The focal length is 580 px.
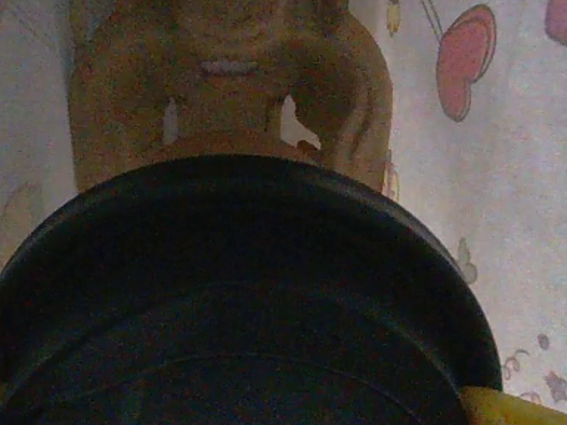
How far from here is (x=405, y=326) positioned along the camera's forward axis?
76mm

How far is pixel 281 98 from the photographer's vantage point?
21.9 cm

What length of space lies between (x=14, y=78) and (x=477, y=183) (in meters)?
0.12

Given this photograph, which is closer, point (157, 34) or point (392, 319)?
point (392, 319)

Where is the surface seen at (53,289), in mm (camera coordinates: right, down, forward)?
(-33, 11, 79)

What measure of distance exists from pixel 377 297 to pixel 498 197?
0.07 metres

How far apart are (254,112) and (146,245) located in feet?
0.50

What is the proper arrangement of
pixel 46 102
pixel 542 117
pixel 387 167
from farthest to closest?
pixel 387 167 → pixel 46 102 → pixel 542 117

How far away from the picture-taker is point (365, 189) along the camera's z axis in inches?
3.37

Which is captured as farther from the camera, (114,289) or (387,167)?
(387,167)

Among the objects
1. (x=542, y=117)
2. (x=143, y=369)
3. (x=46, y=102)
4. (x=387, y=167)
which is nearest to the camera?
(x=143, y=369)

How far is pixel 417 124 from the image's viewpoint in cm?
17.0

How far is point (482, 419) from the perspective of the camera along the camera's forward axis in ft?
0.27

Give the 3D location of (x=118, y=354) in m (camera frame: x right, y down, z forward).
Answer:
(-0.020, 0.017, 0.067)

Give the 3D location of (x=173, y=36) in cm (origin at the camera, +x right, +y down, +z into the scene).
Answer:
(-3.5, -5.6, 17.8)

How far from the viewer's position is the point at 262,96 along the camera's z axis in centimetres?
22.0

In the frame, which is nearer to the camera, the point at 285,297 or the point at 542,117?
the point at 285,297

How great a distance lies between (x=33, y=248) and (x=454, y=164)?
109 mm

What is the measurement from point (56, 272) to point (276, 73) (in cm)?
14.6

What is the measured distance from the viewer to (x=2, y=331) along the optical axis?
0.08 meters

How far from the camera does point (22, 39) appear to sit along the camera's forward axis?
141 mm

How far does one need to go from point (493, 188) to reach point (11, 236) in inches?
4.62

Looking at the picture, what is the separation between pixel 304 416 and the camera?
0.236 ft
